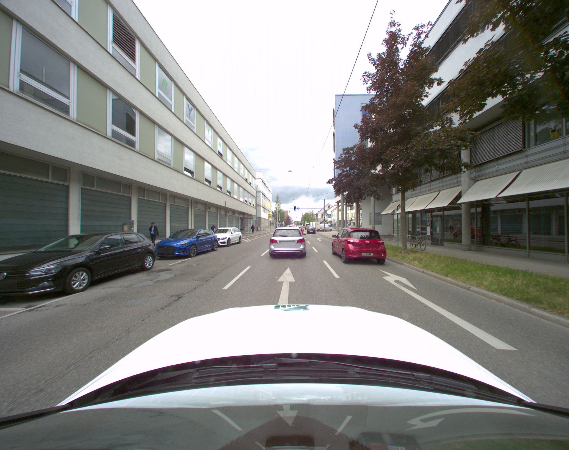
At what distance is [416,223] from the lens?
2263 cm

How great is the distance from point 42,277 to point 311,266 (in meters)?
6.98

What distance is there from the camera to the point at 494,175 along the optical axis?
36.3ft

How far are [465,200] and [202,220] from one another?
21459 millimetres

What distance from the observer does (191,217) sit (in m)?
19.6

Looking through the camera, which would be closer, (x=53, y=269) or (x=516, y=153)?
(x=53, y=269)

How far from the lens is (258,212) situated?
5389 centimetres

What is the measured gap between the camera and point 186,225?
19.1 meters

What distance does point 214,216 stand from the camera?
83.9 ft

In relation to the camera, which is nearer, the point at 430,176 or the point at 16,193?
the point at 16,193

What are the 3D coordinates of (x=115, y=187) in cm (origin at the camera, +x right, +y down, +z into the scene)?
(-930, -192, 1143)

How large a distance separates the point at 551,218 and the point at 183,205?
2799cm

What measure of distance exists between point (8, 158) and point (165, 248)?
5968 mm

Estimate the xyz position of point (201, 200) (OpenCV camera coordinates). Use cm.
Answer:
(-824, -222, 2018)

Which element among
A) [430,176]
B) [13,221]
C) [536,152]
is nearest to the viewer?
[13,221]

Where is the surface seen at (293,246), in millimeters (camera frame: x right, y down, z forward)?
(207, 1024, 9547)

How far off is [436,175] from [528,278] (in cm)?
1328

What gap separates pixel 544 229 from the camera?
14.0 meters

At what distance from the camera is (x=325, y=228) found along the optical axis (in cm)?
5046

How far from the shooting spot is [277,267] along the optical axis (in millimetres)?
7865

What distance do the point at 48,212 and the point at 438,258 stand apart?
1568 centimetres

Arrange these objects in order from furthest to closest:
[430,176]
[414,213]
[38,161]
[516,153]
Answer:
[414,213]
[430,176]
[516,153]
[38,161]

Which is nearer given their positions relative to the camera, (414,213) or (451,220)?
(414,213)
